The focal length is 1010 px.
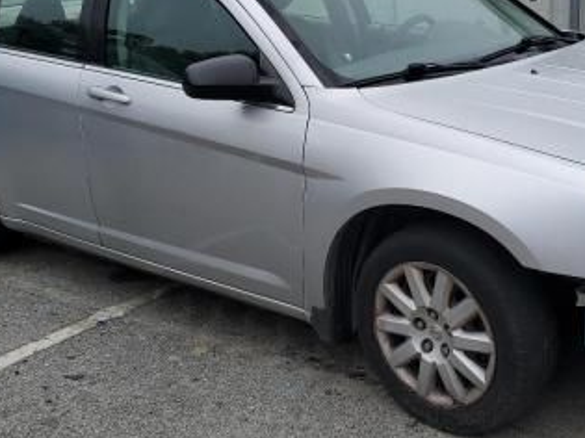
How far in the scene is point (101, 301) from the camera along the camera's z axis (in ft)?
15.9

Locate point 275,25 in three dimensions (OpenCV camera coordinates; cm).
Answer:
(-6, -72, 375)

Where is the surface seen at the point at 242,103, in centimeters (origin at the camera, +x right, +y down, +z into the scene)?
(-18, -43, 375)

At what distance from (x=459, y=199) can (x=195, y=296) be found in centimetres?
204

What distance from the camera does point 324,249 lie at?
11.7ft

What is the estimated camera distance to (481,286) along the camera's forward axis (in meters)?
3.13

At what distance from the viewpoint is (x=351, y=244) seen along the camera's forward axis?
357 centimetres

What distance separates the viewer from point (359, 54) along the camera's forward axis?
3767 mm

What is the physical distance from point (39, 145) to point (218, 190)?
1.19m

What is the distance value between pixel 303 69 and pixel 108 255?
1473 millimetres

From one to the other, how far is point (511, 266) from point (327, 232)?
27.8 inches

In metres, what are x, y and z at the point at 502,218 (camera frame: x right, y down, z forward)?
(0.63, 0.00, 3.00)

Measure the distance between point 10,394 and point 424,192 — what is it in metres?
1.86

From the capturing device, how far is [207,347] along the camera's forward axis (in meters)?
4.27

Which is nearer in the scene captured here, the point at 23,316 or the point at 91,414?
the point at 91,414

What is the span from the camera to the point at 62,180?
15.2 ft

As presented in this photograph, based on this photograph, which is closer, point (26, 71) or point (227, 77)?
point (227, 77)

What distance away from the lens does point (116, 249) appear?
4.51 metres

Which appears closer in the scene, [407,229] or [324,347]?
[407,229]

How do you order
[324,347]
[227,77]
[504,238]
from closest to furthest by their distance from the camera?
1. [504,238]
2. [227,77]
3. [324,347]

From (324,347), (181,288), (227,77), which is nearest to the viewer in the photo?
(227,77)

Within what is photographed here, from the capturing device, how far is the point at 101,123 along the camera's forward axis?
4.30 metres

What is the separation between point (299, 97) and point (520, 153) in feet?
2.92
